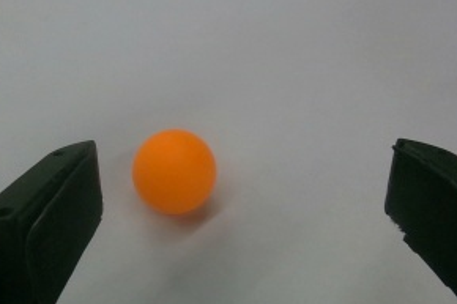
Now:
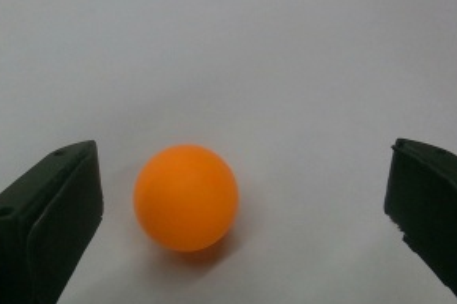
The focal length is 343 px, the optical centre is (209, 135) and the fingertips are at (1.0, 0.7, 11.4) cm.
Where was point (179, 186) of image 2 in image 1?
[169, 162]
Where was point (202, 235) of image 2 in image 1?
[188, 200]
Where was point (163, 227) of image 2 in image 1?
[156, 195]
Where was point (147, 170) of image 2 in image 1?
[142, 151]
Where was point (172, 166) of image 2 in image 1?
[162, 146]
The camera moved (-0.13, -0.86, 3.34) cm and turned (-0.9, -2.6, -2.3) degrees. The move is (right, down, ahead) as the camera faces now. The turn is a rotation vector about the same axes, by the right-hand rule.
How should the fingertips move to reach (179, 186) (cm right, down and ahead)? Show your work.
Same point in image 1: (169, 162)
Lens distortion: small
With the camera's turn undone = (169, 162) rotated by (0.9, 2.6, 2.3) degrees = (184, 155)
Disparity in y = 155 - 186 = -31 px
Pixels from centre = 155 - 135 = 20 px
Depth = (focal length × move down - pixels from centre × move ahead) / disparity = (343 × (-0.86) - 20 × 3.34) / (-31) = (-294.98 - 66.8) / (-31) = -361.78 / (-31) = 11.7 cm
Right of the camera = (x - centre x) × depth / focal length = (179 - 209) × 11.7 / 343 = -1.0 cm
Down from the camera = (y - centre y) × depth / focal length = (186 - 135) × 11.7 / 343 = 1.7 cm
From the fingertips = (right, down, depth) - fingertips = (-1.0, 1.7, 11.7) - (1.0, 0.7, 11.4) = (-2.0, 1.0, 0.3) cm
Is that point where the fingertips would close? maybe
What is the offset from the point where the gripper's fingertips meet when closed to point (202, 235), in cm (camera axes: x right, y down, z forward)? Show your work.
Same point in image 1: (188, 200)
Lens distortion: small
With the camera's turn undone = (188, 200) rotated by (0.9, 2.6, 2.3) degrees = (201, 194)
Disparity in y = 194 - 235 = -41 px
Pixels from centre = 194 - 135 = 59 px
Depth = (focal length × move down - pixels from centre × move ahead) / disparity = (343 × (-0.86) - 59 × 3.34) / (-41) = (-294.98 - 197.06) / (-41) = -492.04 / (-41) = 12.0 cm
Right of the camera = (x - centre x) × depth / focal length = (202 - 209) × 12.0 / 343 = -0.2 cm
Down from the camera = (y - centre y) × depth / focal length = (235 - 135) × 12.0 / 343 = 3.5 cm
From the fingertips = (right, down, depth) - fingertips = (-0.2, 3.5, 12.0) - (1.0, 0.7, 11.4) = (-1.2, 2.8, 0.6) cm
Is that point where the fingertips would close? no
